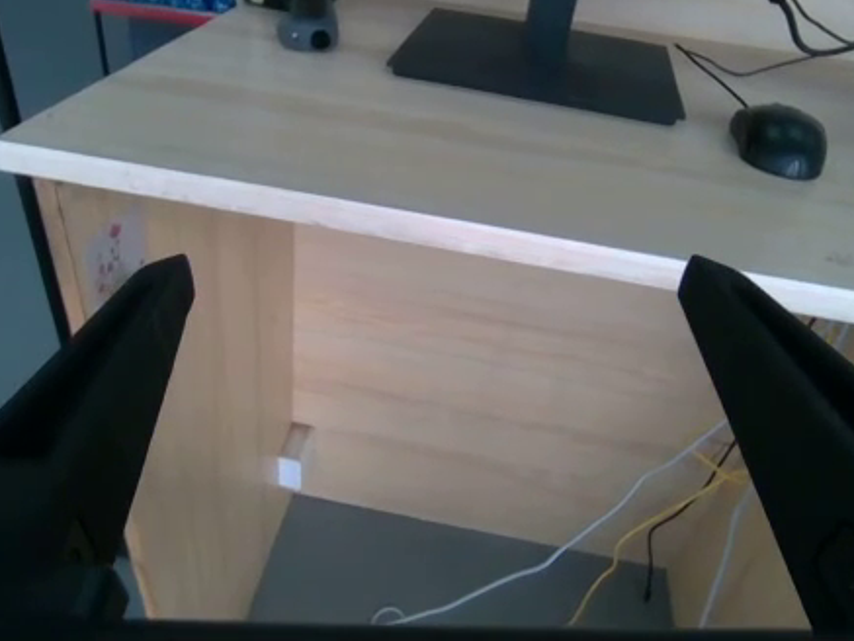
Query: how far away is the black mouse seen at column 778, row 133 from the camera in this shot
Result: About 43.1 centimetres.
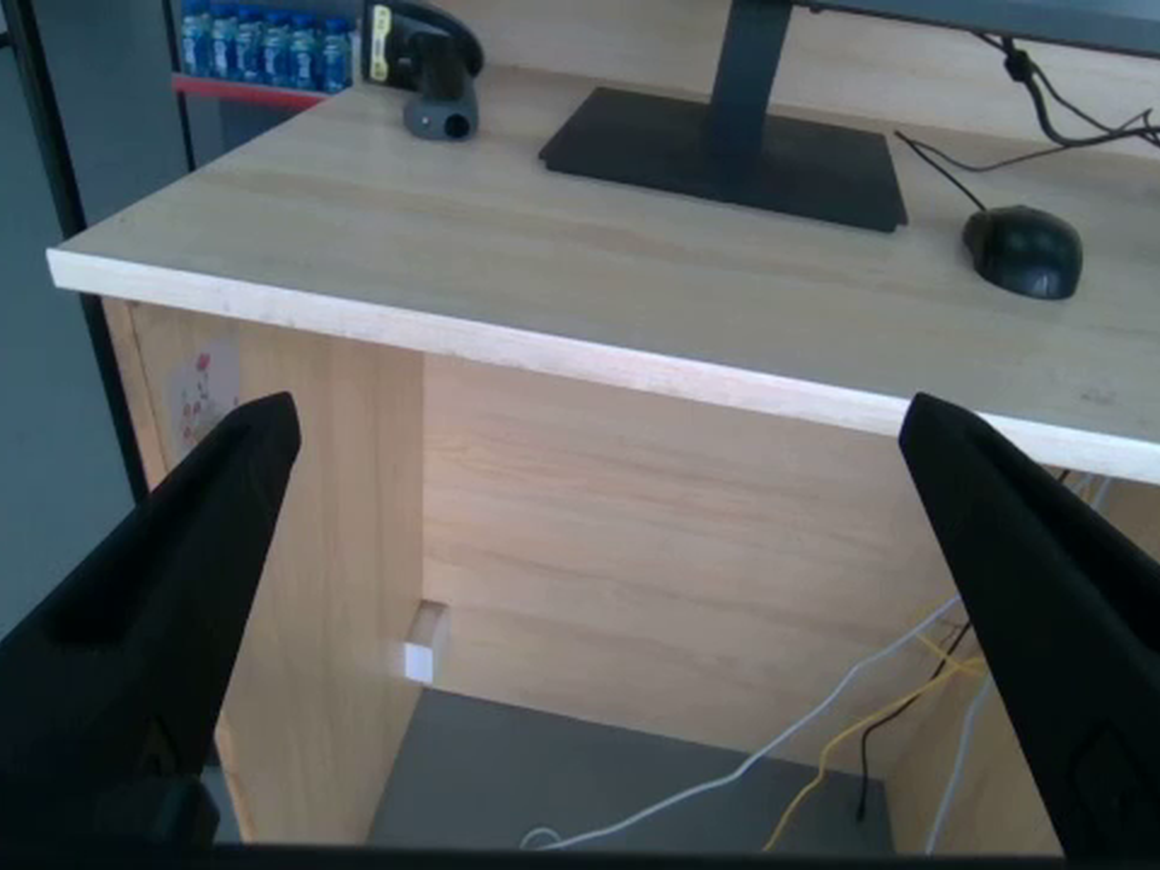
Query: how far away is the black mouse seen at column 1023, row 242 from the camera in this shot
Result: About 42.9 centimetres.
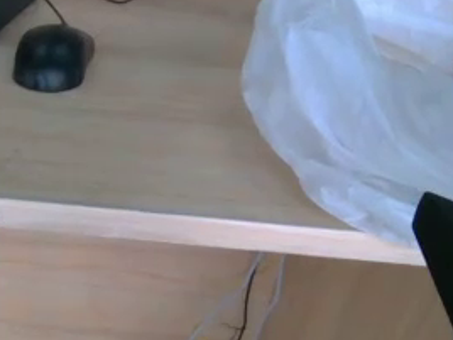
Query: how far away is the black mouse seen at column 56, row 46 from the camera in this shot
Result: About 40.4 centimetres.
